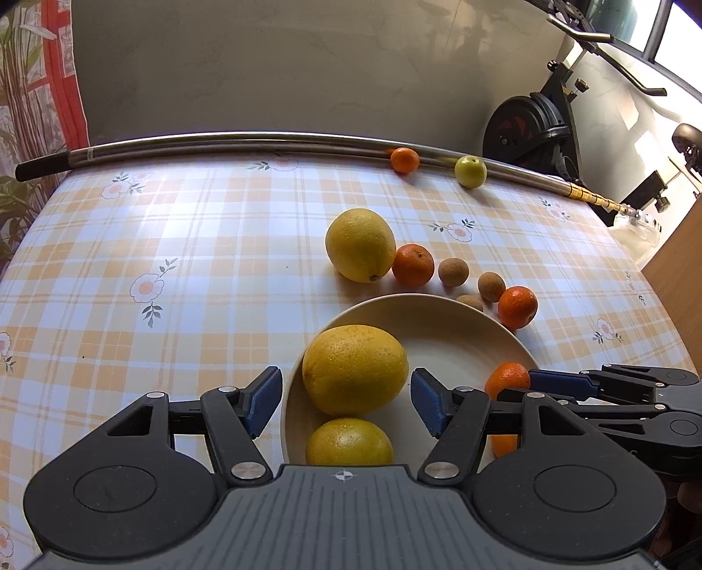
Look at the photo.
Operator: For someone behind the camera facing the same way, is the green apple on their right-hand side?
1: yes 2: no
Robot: 1
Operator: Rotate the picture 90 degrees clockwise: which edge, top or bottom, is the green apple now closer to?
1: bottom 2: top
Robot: 1
